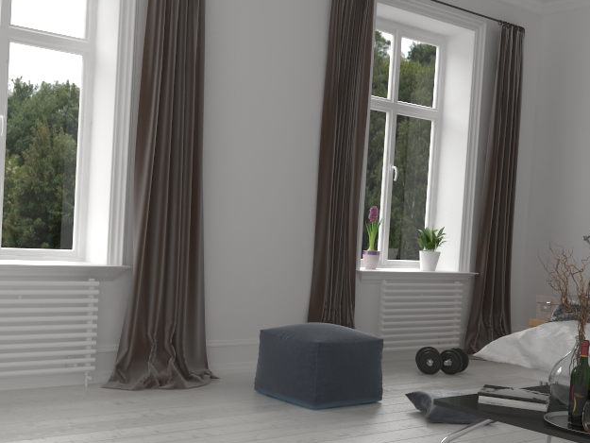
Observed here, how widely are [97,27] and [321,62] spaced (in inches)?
61.1

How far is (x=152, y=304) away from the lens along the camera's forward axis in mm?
4801

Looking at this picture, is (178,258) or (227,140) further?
(227,140)

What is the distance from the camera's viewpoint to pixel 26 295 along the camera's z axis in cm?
447

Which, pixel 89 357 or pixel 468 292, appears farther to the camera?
pixel 468 292

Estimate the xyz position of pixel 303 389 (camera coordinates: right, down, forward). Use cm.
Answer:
(4, 89, 440)

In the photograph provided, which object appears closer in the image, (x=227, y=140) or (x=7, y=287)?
(x=7, y=287)

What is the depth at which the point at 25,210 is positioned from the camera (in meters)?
4.82

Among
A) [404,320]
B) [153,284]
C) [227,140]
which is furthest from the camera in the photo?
[404,320]

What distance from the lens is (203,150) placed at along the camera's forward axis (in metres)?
5.17

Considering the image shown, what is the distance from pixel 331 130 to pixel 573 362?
2880 millimetres

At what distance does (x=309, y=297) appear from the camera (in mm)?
5769

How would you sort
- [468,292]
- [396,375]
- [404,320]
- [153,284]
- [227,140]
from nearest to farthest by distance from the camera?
[153,284] → [227,140] → [396,375] → [404,320] → [468,292]

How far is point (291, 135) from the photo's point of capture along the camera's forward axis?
5.62 meters

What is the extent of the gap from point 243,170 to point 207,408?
171 centimetres

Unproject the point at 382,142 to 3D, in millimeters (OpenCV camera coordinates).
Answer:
(691, -623, 6682)

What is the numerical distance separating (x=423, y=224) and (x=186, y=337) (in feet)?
9.05

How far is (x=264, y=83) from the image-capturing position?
215 inches

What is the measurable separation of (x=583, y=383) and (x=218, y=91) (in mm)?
3044

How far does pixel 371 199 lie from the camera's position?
21.7ft

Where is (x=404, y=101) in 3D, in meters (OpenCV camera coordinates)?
(0.88, -0.96, 6.83)

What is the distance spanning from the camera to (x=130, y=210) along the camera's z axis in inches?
191

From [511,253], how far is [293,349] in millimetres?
3175
